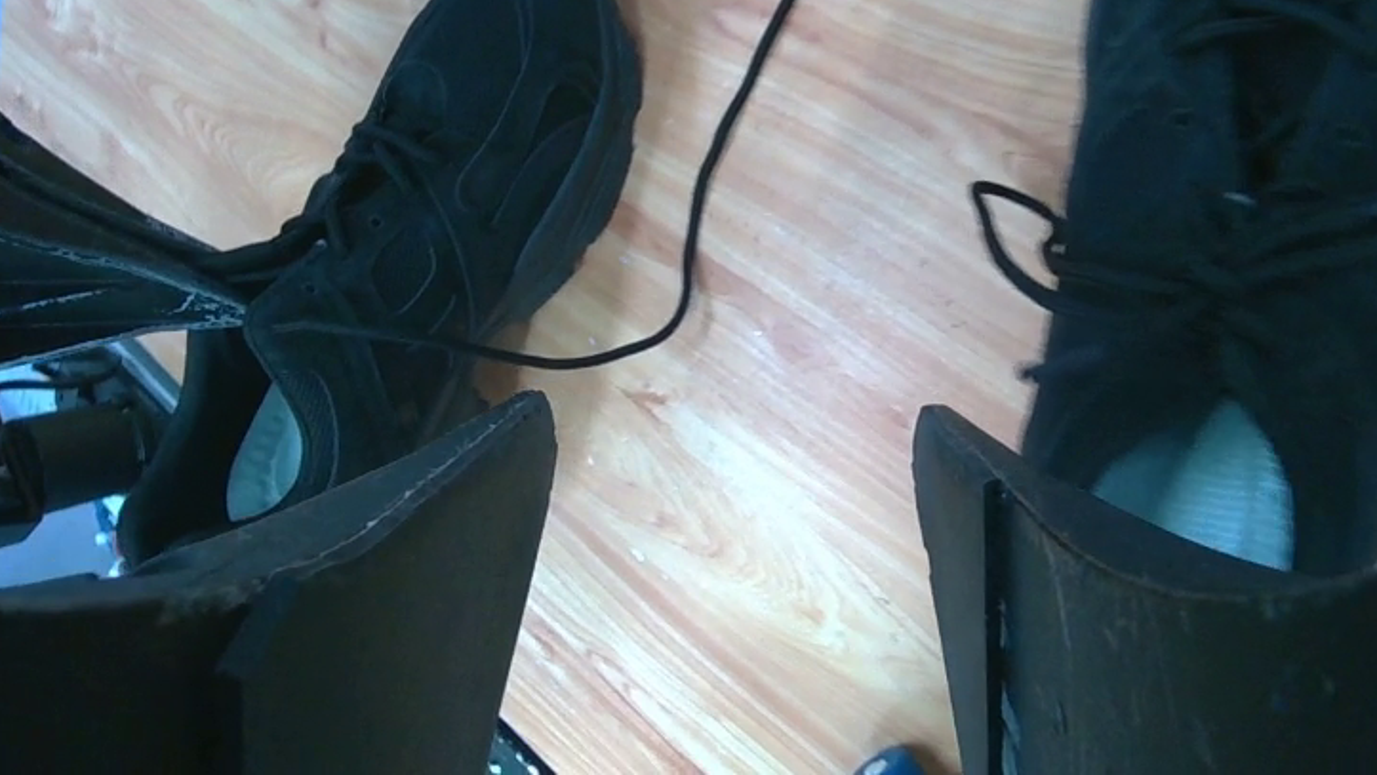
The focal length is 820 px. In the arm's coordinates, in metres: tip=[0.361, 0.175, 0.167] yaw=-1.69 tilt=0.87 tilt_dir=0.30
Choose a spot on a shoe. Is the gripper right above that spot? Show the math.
Shoe: at (1307, 185)
Spot straight below the gripper: (944, 324)
Error right in the image ≈ 0.094 m
Error up in the image ≈ 0.040 m
Image right, in the arm's axes = (cos(yaw), sin(yaw)) = (cos(-1.69), sin(-1.69)) = (-0.119, -0.993)
Image up, in the arm's axes = (-sin(yaw), cos(yaw)) = (0.993, -0.119)
Move = error right × image right + error up × image up = 0.094 × (-0.119, -0.993) + 0.040 × (0.993, -0.119) = (0.029, -0.098) m
Goal = tip + move = (0.361, 0.175) + (0.029, -0.098) = (0.390, 0.077) m
Distance to move = √(0.029² + (-0.098)²) = 0.102 m
Lined up (within 0.02 m)? 0.102 ≥ 0.02, so no
